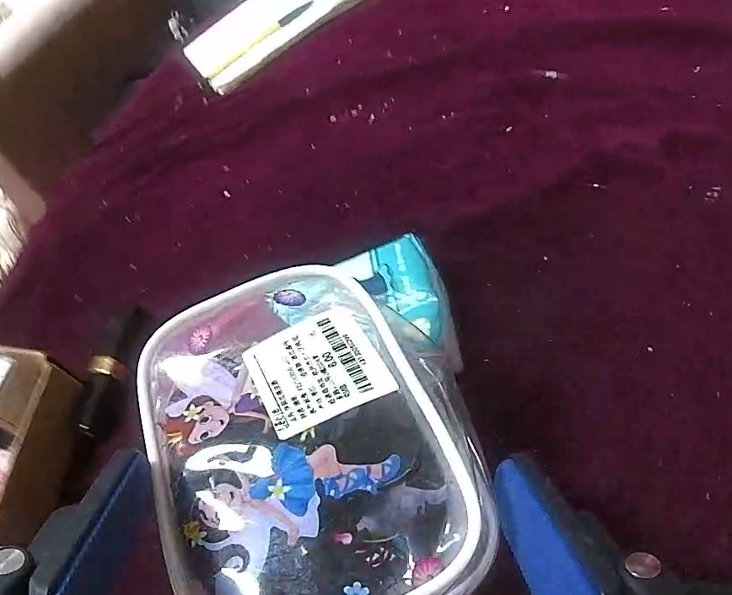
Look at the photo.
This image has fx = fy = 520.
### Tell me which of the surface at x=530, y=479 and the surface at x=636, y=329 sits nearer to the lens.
the surface at x=530, y=479

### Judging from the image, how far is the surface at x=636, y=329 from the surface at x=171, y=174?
12.8 inches

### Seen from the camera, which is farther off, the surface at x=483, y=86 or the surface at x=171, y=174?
the surface at x=171, y=174

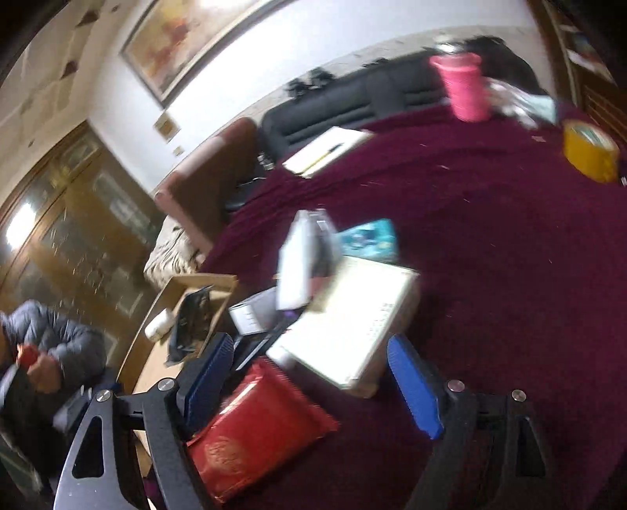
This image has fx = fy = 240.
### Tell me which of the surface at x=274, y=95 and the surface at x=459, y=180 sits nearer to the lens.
the surface at x=459, y=180

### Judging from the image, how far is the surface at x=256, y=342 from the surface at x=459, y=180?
12.1 inches

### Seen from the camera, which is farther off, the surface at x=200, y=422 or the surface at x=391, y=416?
the surface at x=391, y=416

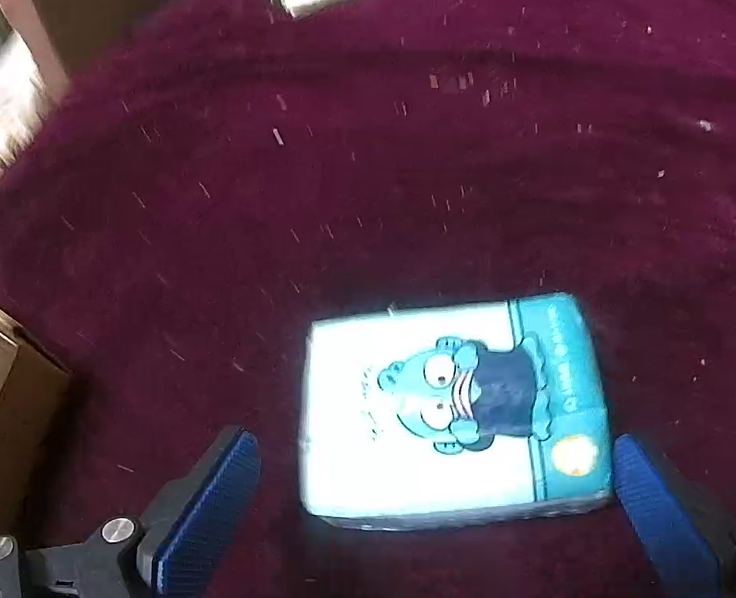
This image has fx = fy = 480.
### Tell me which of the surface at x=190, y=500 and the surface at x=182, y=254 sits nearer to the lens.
the surface at x=190, y=500

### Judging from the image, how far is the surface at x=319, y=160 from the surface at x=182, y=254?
2.9 inches

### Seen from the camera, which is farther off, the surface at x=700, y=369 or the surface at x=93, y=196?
the surface at x=93, y=196

